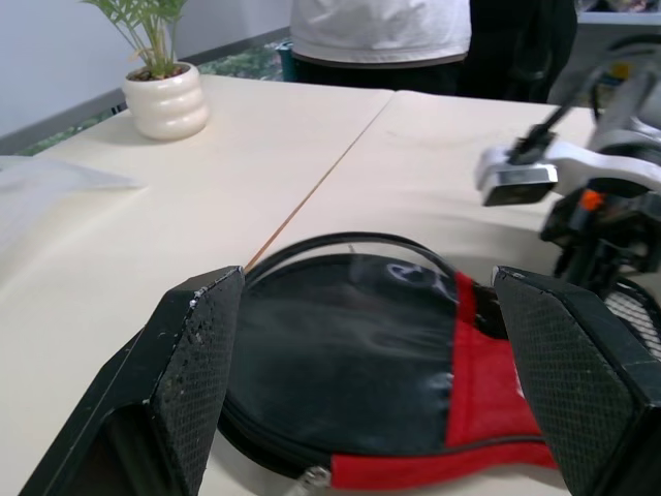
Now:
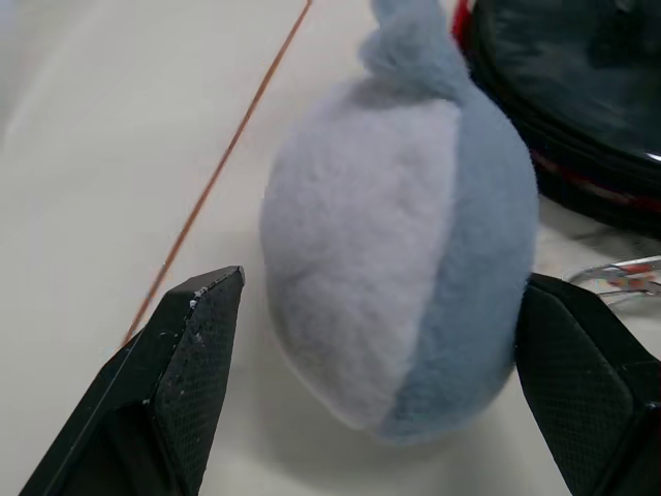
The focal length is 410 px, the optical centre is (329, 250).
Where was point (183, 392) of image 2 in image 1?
on the gripper
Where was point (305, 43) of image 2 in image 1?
hidden
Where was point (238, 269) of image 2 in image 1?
on the gripper
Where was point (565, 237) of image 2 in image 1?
out of view
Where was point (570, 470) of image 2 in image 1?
on the gripper
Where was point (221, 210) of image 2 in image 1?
hidden
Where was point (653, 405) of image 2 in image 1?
on the gripper
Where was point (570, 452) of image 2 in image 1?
on the gripper
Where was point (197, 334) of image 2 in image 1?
on the gripper
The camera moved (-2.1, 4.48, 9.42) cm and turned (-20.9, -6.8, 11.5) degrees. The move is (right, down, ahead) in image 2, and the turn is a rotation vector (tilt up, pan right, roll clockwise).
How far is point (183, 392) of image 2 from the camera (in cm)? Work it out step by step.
In image 1: it moves with the camera, so can't triangulate
Estimated depth ≈ 6.5 cm
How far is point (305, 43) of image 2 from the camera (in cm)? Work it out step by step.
In image 1: hidden, so can't triangulate
Estimated depth ≈ 19.8 cm
